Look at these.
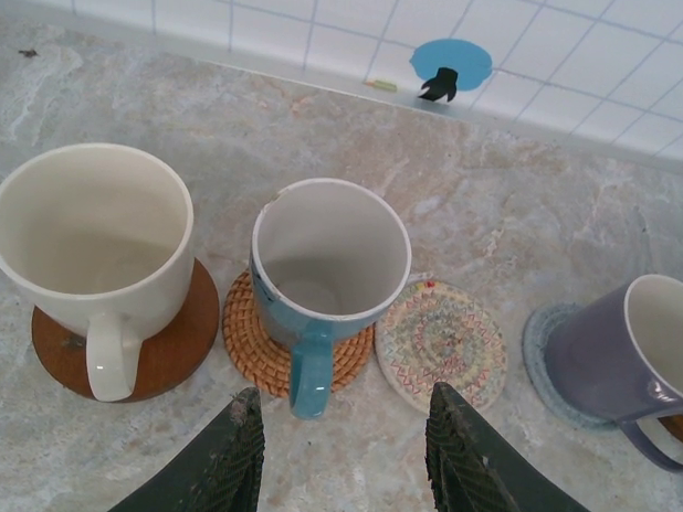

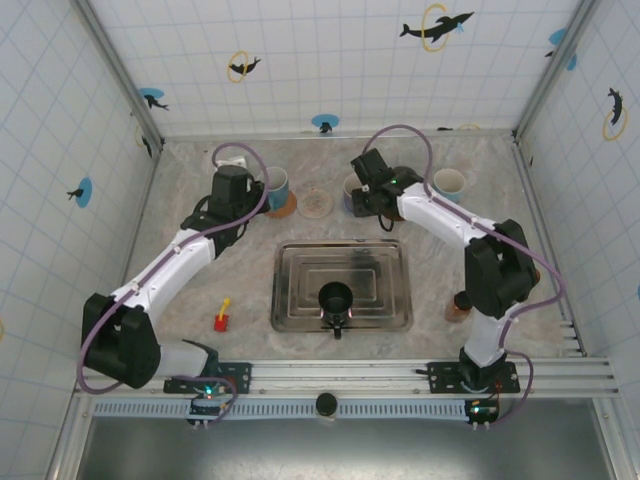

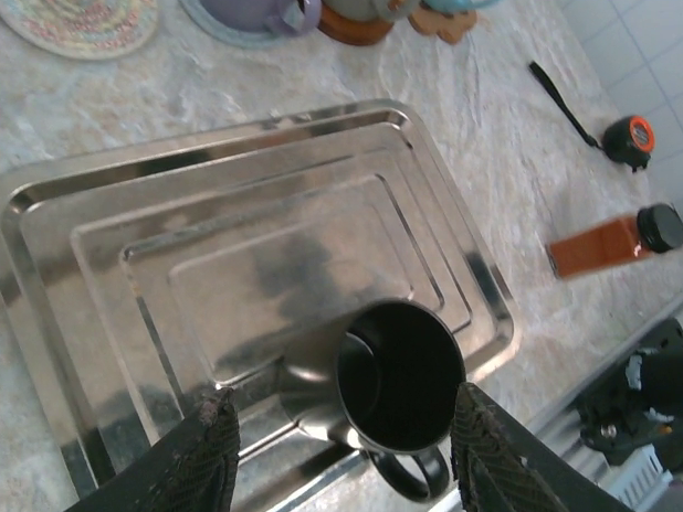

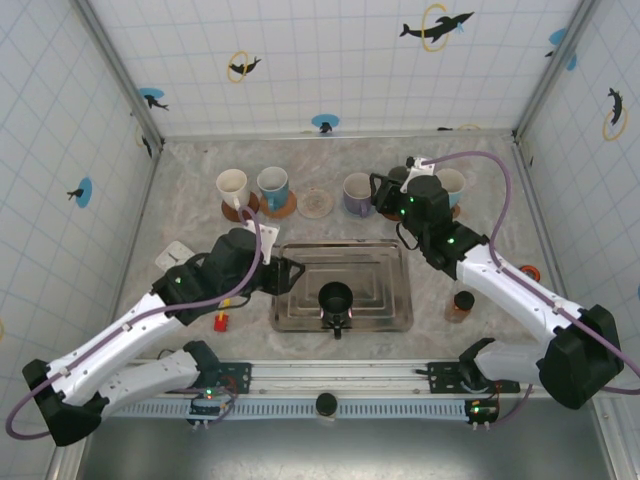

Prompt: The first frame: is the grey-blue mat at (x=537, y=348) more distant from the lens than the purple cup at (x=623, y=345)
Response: yes

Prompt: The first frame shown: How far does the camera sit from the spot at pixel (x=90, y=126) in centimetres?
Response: 34.6 cm

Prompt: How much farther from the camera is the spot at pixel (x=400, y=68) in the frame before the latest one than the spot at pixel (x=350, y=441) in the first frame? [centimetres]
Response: 15.6 cm

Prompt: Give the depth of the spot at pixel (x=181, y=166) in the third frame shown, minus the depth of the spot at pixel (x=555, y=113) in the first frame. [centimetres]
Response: -20.7 cm

